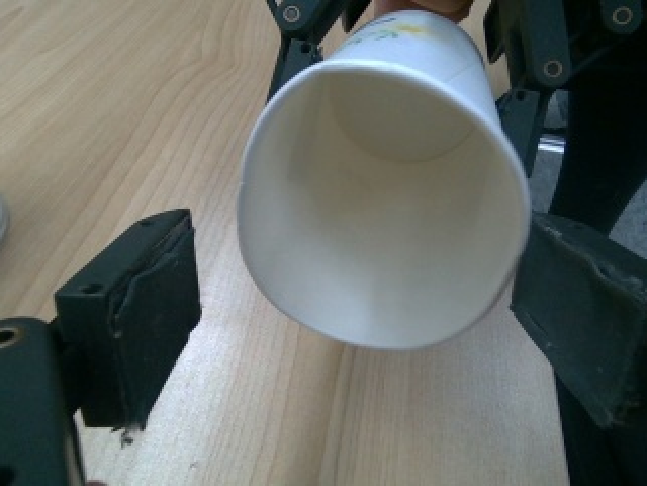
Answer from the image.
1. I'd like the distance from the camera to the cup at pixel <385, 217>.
From the viewpoint of this photo, the cup at pixel <385, 217> is 12.2 centimetres away.
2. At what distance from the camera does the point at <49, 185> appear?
The camera is separated from the point at <49, 185> by 23.4 centimetres.
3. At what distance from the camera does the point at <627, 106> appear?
The distance from the camera to the point at <627, 106> is 32.0 centimetres.
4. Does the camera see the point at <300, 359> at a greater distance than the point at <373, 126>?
yes
